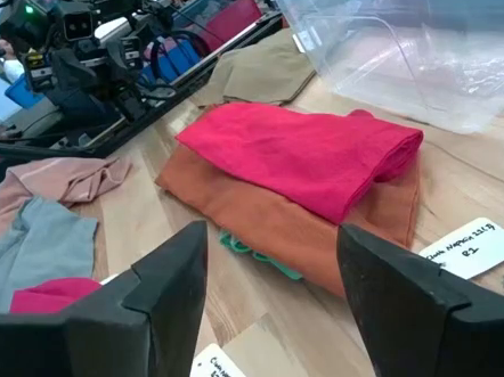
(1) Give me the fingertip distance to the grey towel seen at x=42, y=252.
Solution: Approximately 440 millimeters
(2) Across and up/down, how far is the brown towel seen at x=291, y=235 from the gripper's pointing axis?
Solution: Right by 26 millimeters; down by 77 millimeters
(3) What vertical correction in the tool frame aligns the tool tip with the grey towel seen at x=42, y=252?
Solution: Down by 197 millimeters
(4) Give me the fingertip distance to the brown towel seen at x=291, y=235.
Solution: Approximately 156 millimeters
